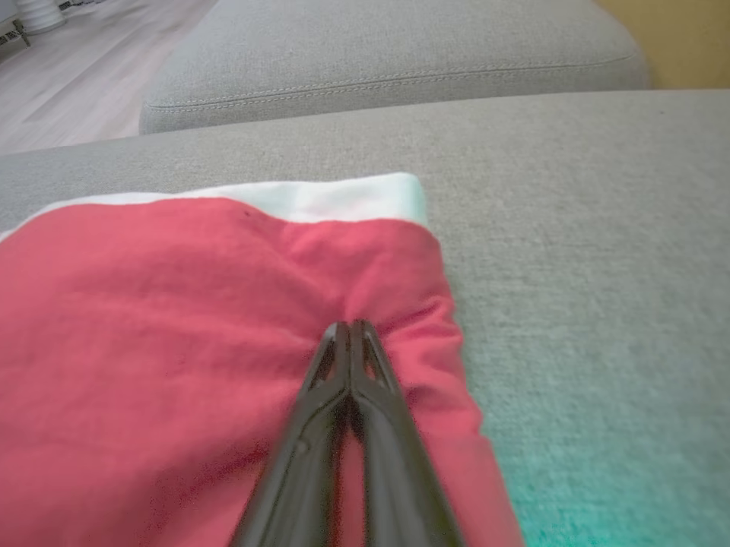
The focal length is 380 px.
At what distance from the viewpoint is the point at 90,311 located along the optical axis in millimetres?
77

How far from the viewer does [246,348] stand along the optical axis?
0.08 meters

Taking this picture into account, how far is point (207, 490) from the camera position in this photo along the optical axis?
0.223ft

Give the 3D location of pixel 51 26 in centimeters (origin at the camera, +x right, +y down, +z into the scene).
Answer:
(-202.9, -161.2, 235.6)

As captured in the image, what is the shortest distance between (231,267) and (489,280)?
0.255 ft

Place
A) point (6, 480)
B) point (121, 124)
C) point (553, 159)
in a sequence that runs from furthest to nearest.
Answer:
point (121, 124)
point (553, 159)
point (6, 480)

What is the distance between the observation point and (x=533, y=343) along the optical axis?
0.10 meters

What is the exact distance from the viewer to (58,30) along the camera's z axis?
91.86 inches

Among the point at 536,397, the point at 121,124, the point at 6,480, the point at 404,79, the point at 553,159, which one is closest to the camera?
the point at 6,480

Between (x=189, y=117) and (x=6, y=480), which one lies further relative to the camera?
(x=189, y=117)

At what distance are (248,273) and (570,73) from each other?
415 mm

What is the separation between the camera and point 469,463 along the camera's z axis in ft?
0.24

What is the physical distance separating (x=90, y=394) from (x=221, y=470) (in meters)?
0.03

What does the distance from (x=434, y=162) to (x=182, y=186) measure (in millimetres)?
119

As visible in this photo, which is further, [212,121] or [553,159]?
[212,121]

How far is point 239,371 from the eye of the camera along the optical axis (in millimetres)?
81

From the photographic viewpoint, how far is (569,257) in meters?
0.13

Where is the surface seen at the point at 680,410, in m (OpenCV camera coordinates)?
(0.076, 0.033, 0.089)

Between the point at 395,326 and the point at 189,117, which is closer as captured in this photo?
the point at 395,326

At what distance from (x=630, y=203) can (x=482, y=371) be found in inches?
3.78

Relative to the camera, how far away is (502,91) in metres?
0.38

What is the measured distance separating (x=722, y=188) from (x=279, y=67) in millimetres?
375

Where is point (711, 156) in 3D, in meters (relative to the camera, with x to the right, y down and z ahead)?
(0.149, -0.051, 0.168)
